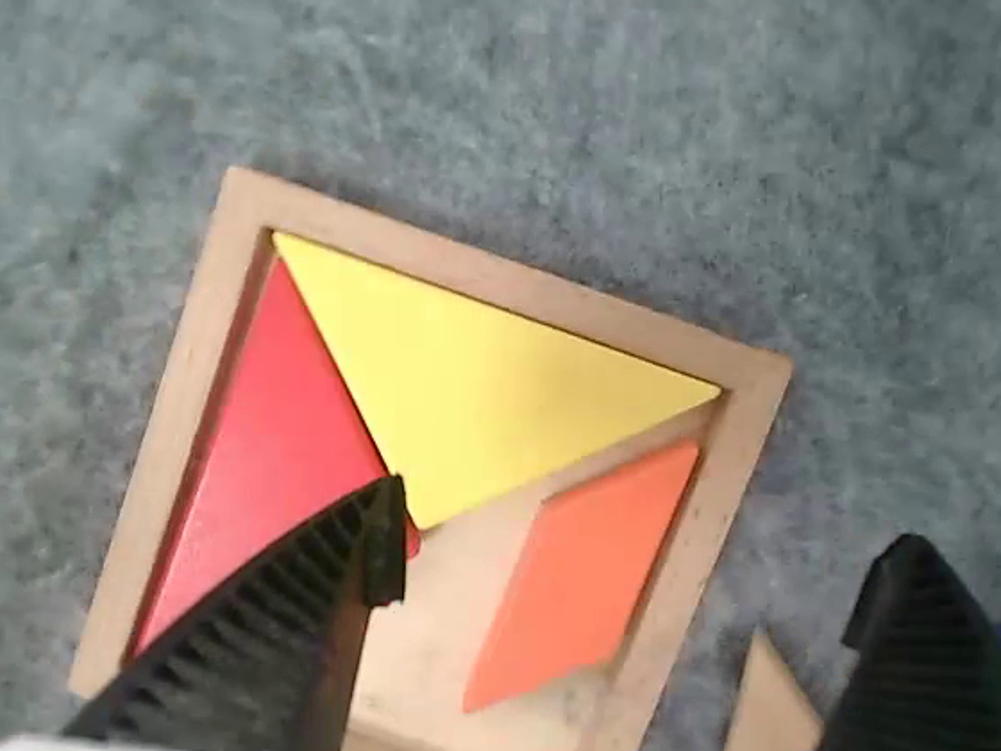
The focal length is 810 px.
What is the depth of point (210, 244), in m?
0.169
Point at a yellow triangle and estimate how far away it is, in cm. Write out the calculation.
Position in the image: (453, 387)
Edge pixels: (422, 526), (499, 308)
Size in pixels = sqrt((499 - 422)^2 + (526 - 308)^2) = 231 px
Actual size ≈ 4.8 cm
Distance from the camera = focal length * actual size / size in pixels = 810 * 4.8 / 231 = 16.8 cm
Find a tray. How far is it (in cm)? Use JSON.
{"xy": [487, 265], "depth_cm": 16.6}
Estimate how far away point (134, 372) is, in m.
0.183
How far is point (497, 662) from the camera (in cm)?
17.8
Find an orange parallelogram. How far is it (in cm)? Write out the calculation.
Position in the image: (587, 574)
Edge pixels: (520, 551), (639, 601)
Size in pixels = sqrt((639 - 520)^2 + (601 - 551)^2) = 129 px
Actual size ≈ 2.7 cm
Distance from the camera = focal length * actual size / size in pixels = 810 * 2.7 / 129 = 17.0 cm
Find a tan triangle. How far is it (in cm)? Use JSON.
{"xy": [769, 716], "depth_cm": 17.7}
